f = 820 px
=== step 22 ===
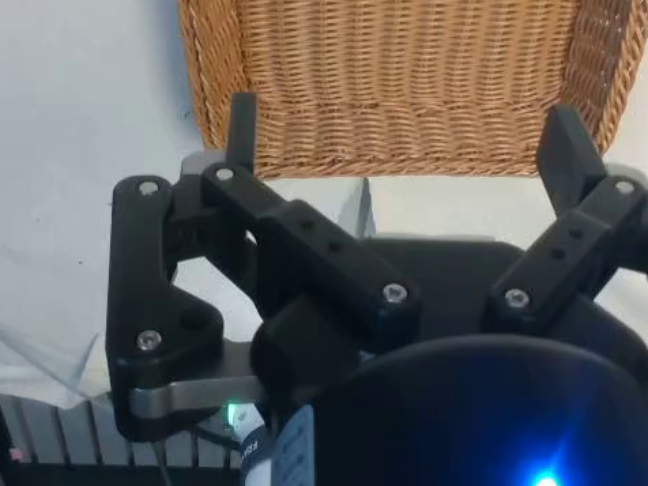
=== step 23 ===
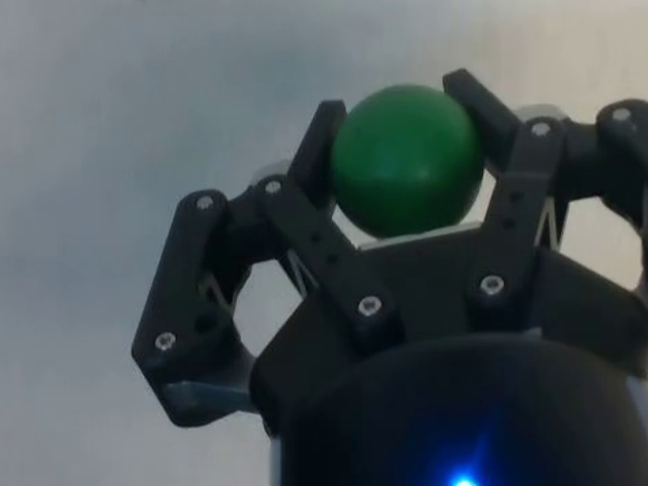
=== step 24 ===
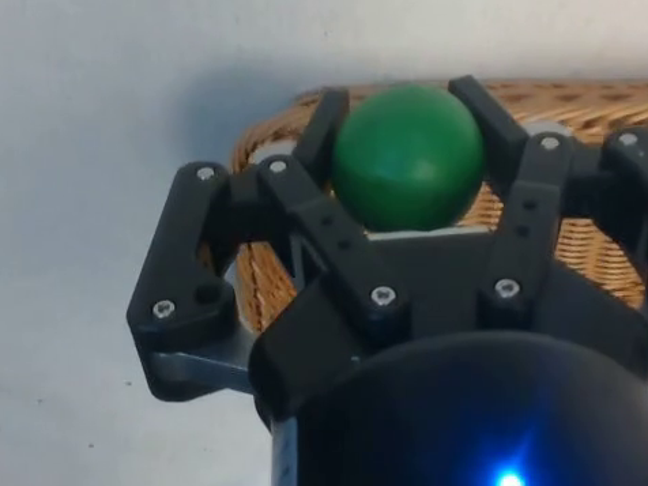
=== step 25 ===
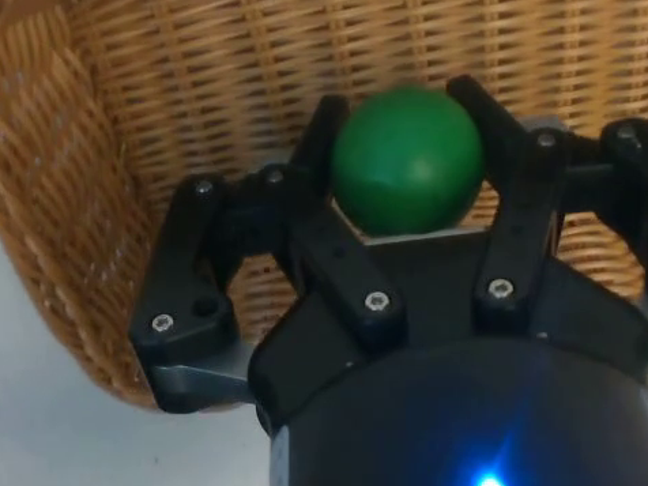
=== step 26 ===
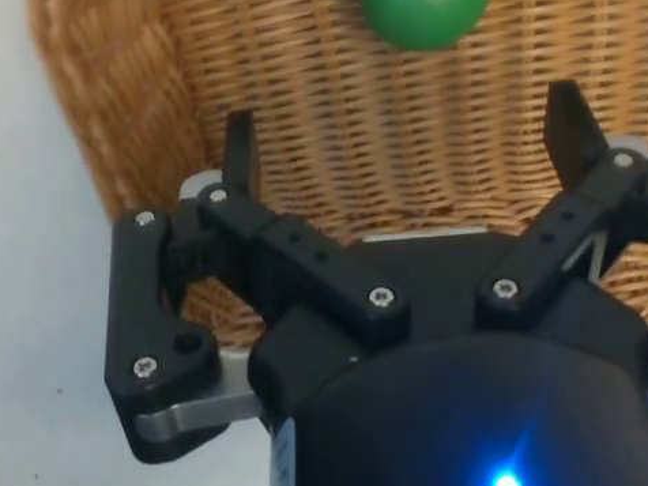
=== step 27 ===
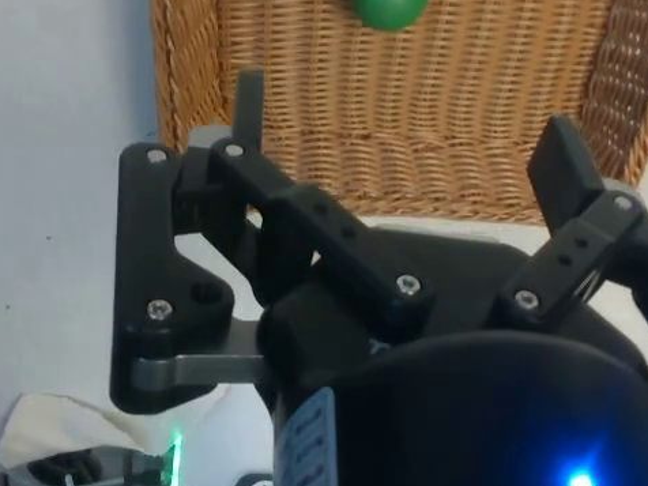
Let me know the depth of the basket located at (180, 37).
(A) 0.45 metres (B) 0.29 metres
A
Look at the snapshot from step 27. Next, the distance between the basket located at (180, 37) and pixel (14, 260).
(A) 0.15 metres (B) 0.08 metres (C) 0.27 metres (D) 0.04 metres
C
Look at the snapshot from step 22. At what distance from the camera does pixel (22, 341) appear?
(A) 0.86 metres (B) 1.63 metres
A
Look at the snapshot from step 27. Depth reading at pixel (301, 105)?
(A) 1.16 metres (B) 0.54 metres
B
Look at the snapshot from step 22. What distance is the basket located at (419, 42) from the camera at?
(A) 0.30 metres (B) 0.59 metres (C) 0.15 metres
B
